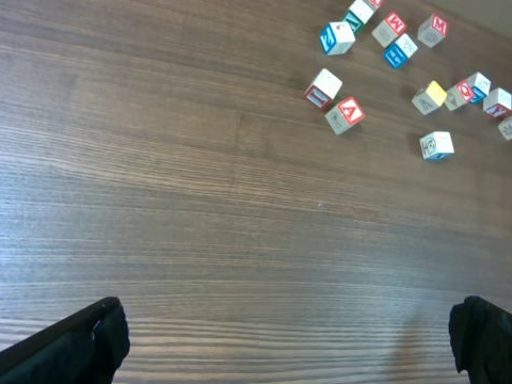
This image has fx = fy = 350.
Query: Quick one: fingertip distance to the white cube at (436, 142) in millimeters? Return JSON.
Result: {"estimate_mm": 428}
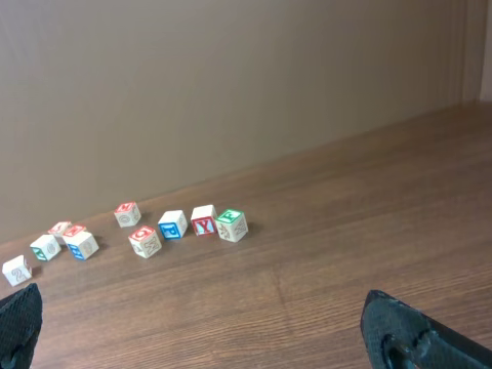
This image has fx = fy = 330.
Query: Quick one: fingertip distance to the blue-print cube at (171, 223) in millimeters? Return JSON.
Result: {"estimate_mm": 383}
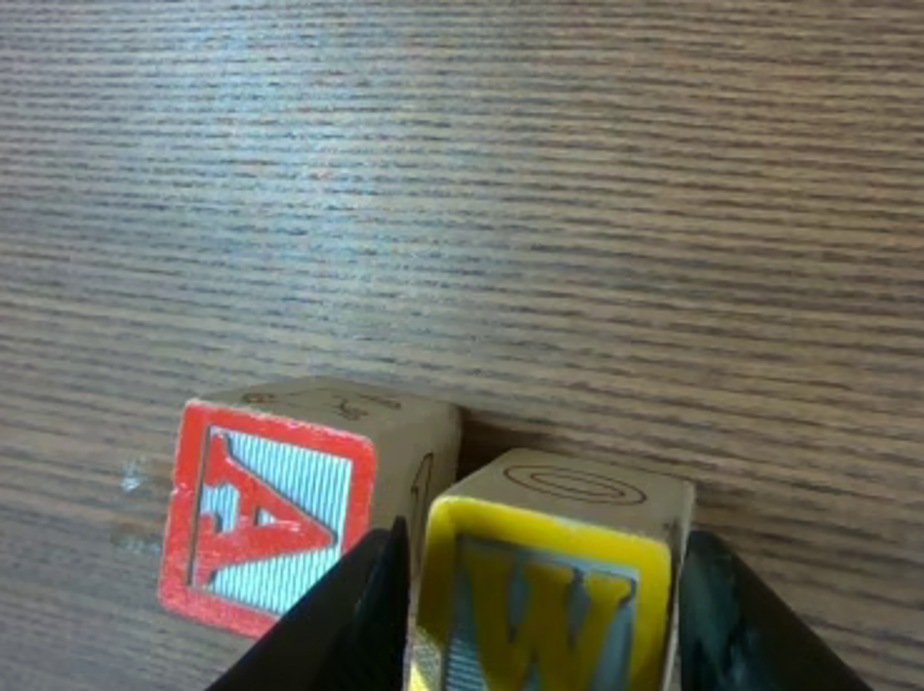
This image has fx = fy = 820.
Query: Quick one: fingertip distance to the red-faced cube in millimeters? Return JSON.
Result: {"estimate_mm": 32}
